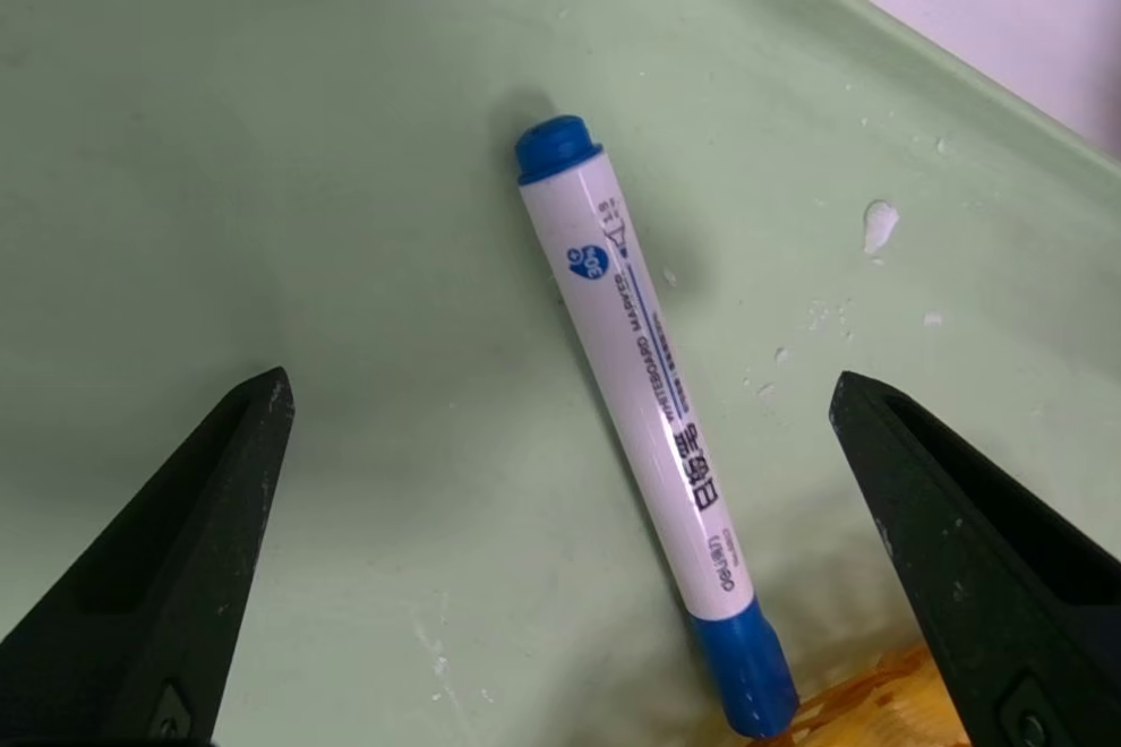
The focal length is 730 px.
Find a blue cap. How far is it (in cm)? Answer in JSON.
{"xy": [556, 145], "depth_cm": 12.4}
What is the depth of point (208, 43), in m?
0.11
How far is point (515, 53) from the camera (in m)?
0.13
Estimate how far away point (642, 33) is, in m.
0.14
